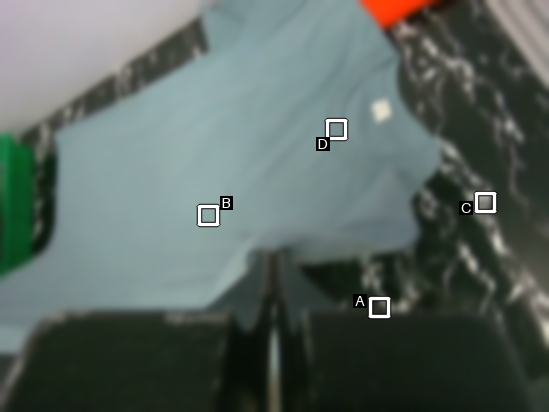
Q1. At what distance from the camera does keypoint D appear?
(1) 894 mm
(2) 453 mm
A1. 2

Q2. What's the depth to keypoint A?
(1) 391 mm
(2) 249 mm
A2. 1

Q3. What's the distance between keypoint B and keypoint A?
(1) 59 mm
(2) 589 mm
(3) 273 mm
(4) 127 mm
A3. 3

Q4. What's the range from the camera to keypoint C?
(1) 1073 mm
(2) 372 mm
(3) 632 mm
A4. 2

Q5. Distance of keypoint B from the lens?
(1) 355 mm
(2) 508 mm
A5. 2

